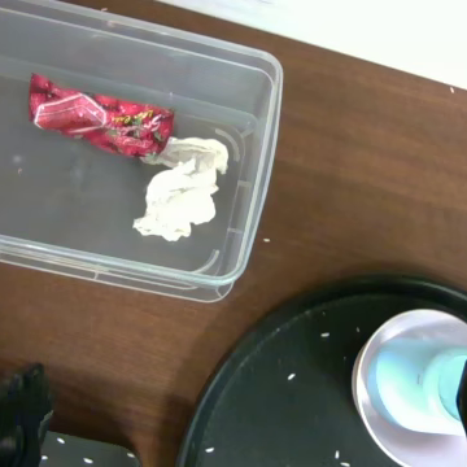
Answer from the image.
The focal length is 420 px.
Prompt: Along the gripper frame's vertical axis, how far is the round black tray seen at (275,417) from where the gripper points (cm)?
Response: Down 21.6 cm.

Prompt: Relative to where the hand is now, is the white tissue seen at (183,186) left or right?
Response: Left.

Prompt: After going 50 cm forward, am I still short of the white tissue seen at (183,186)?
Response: No.

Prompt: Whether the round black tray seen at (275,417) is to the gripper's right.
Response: Yes.

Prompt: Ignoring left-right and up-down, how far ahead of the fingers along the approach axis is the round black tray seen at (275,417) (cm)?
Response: 17.4 cm.

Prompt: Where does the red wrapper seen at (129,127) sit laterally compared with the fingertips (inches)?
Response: Left 4.6 in.

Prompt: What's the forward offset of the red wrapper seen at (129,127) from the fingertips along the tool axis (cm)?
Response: 31.3 cm.

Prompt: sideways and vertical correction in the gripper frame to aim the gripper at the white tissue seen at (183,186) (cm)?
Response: Left 6.5 cm, down 5.1 cm.

